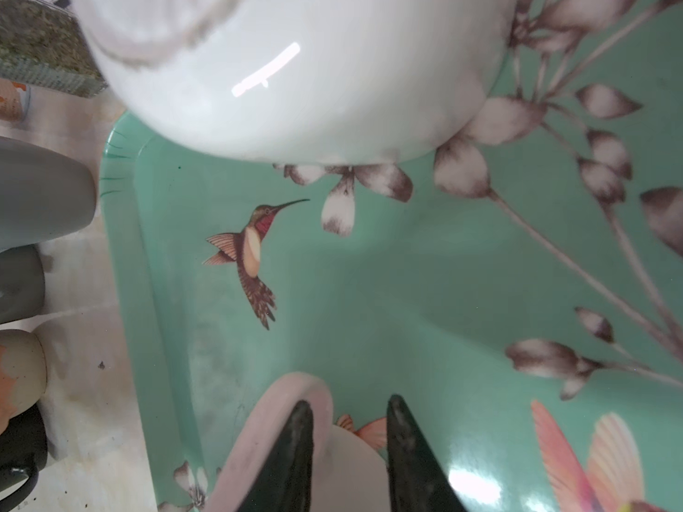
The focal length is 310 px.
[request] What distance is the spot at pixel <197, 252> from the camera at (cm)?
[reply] roughly 19.1 centimeters
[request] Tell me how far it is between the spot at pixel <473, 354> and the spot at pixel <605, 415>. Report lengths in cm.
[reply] roughly 3.9 centimeters
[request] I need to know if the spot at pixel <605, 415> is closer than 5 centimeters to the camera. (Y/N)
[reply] N
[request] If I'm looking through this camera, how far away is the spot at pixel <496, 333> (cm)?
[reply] roughly 10.8 centimeters
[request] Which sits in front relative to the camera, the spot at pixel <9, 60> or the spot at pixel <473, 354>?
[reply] the spot at pixel <473, 354>
